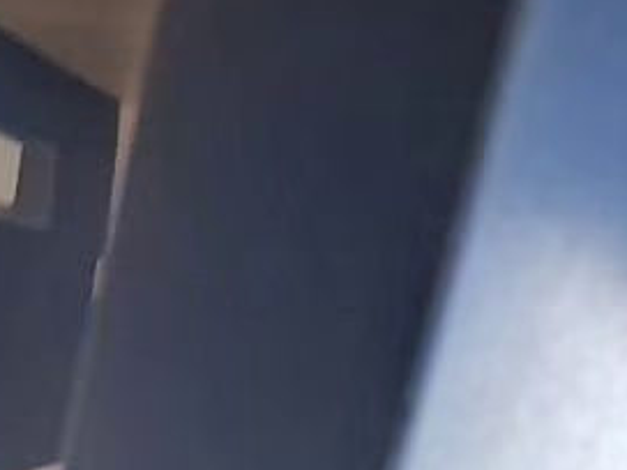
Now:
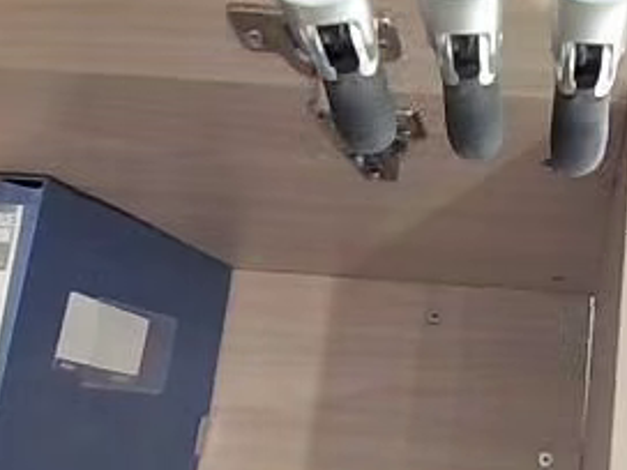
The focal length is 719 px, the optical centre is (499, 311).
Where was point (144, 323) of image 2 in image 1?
[15, 146]
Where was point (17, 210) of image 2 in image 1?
out of view
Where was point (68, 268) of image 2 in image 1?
out of view
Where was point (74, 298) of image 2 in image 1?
out of view
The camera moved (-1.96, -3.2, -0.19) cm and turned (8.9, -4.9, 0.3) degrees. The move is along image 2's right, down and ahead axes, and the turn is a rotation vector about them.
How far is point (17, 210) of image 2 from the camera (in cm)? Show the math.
Same point in image 1: out of view, so can't triangulate
Depth ≈ 34.5 cm
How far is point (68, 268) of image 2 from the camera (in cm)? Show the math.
Same point in image 1: out of view, so can't triangulate
Depth ≈ 36.5 cm
